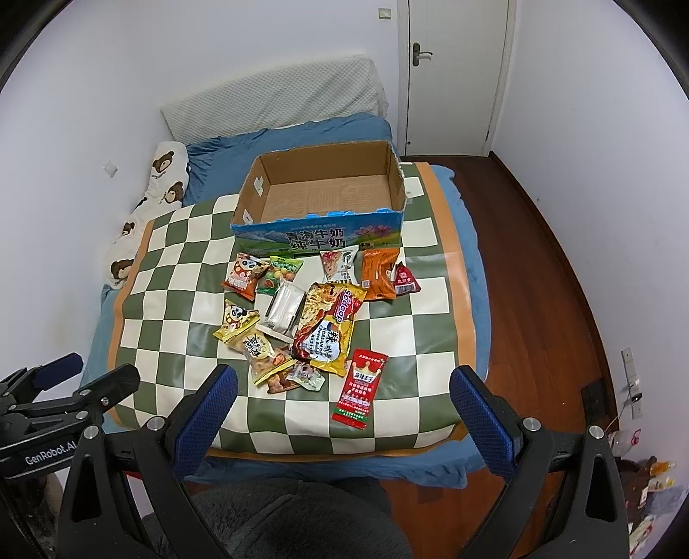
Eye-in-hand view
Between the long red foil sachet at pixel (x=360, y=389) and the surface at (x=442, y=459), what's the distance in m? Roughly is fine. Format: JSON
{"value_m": 0.40}

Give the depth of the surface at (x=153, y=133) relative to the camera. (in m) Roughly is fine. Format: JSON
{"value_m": 1.13}

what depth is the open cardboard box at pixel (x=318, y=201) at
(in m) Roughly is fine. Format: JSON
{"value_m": 0.60}

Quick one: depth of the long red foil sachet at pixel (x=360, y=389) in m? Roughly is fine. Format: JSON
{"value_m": 0.42}

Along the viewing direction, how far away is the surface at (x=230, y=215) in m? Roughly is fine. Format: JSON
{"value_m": 0.60}

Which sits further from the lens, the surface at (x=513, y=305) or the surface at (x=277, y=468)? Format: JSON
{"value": "surface at (x=513, y=305)"}

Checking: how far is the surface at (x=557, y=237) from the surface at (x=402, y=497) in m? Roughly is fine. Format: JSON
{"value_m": 1.81}

